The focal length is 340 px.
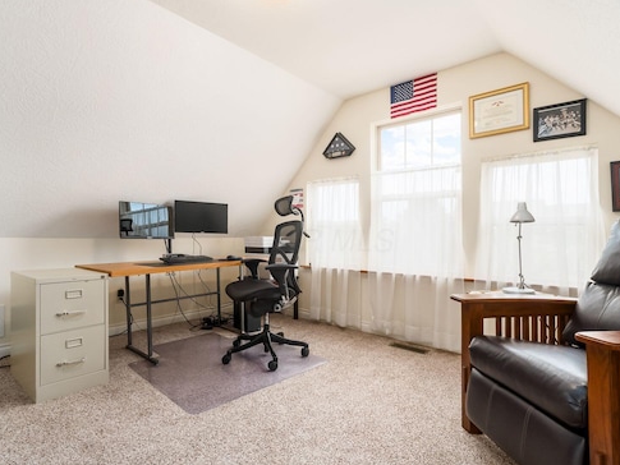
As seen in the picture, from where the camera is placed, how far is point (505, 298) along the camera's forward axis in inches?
67.7

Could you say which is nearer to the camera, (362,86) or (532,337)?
(532,337)

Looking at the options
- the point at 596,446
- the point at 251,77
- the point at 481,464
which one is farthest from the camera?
the point at 251,77

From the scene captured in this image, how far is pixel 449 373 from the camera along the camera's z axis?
2.43 meters

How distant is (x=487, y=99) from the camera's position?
109 inches

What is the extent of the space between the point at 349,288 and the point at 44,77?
2.96 m

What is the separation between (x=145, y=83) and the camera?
2.51 m

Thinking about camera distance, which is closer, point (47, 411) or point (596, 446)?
point (596, 446)

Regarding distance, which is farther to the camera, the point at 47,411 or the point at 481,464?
the point at 47,411

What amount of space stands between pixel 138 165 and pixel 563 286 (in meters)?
3.43

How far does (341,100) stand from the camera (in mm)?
3718

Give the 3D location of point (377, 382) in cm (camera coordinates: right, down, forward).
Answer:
(46, 101, 230)

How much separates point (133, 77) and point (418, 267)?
2.69 meters

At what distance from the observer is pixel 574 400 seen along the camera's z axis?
1.12 m

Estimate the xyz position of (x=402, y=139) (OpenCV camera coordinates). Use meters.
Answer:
(0.89, -0.89, 3.35)

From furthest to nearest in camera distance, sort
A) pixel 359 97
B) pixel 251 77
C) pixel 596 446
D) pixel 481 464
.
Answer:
pixel 359 97 > pixel 251 77 > pixel 481 464 > pixel 596 446

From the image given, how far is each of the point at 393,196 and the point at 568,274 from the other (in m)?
1.49

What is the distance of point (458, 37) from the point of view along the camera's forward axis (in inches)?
99.2

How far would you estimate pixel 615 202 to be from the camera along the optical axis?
221 cm

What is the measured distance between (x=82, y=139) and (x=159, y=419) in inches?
80.6

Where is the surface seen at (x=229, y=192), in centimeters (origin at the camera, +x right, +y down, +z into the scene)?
(-90, -45, 387)

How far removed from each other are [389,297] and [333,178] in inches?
54.3

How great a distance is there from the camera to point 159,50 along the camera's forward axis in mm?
2384
